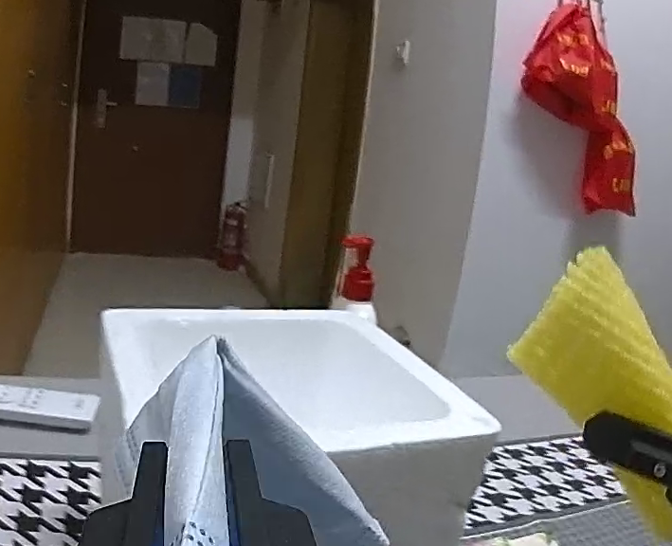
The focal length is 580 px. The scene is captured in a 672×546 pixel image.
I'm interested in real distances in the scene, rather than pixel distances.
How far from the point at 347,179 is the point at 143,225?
1.88m

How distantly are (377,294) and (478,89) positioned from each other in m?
0.84

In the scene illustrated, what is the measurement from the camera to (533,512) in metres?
0.48

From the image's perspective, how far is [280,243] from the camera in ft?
10.48

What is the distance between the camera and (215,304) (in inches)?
126.16

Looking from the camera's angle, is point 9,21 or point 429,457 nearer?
point 429,457

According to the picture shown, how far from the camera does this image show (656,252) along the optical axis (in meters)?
1.90

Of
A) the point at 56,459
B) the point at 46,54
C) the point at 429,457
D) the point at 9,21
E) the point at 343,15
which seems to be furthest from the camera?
the point at 343,15

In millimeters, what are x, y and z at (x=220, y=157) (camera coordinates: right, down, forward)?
(-776, -798, 3920)

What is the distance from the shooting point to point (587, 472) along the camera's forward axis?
0.56 metres

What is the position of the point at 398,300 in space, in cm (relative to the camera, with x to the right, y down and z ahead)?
(21.2, 8.8, 195.8)

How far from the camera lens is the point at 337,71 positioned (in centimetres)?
284.3

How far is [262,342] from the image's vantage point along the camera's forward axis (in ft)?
1.25

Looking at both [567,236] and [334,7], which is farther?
[334,7]

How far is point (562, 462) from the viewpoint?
58.2 cm

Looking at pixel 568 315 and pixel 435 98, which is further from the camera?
pixel 435 98

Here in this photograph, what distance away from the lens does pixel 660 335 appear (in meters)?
2.03

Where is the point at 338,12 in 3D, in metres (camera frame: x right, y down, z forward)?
(0.070, -1.305, 2.757)

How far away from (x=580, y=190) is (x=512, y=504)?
1.41 meters

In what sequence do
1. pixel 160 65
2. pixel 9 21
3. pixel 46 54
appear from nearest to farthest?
1. pixel 9 21
2. pixel 46 54
3. pixel 160 65

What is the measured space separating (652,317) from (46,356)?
241.2cm

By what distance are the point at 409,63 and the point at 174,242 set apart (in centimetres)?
252.9

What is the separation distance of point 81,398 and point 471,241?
50.06 inches
